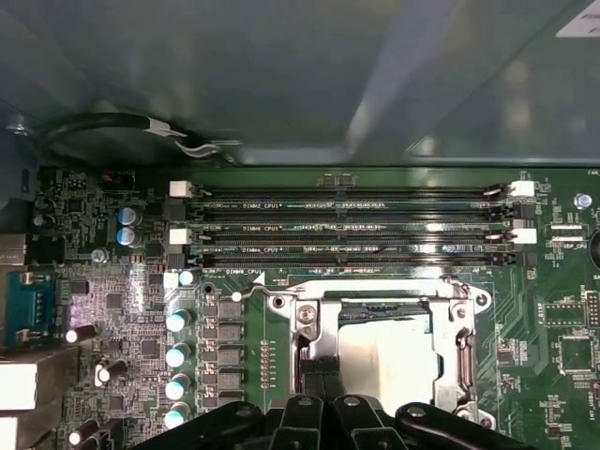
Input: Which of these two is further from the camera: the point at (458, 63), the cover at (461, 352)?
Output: The cover at (461, 352) is farther.
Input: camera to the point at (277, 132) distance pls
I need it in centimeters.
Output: 14.0 cm, roughly.
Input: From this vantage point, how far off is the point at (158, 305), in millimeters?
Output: Roughly 169 mm from the viewpoint.
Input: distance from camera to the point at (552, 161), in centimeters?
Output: 17.3 cm, roughly.
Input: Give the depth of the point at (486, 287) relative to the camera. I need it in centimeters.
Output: Estimated at 17.4 cm.
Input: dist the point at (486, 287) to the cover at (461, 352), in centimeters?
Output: I get 3.3 cm.
